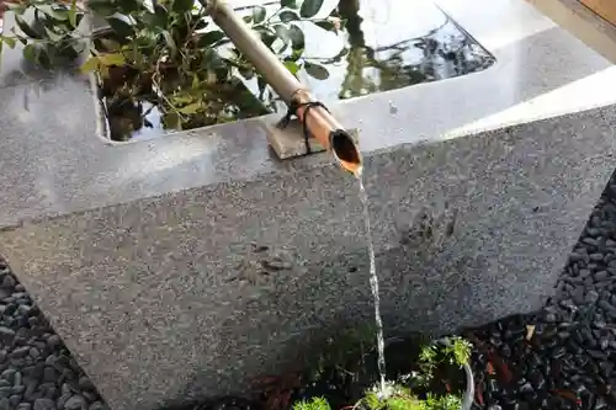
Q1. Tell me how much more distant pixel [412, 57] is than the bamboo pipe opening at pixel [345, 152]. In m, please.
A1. approximately 0.33 m

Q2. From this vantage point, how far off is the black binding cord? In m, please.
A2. approximately 1.43 m

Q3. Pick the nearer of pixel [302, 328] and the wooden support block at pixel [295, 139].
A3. the wooden support block at pixel [295, 139]

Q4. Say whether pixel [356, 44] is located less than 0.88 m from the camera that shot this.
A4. no

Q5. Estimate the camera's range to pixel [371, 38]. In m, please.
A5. approximately 1.79 m

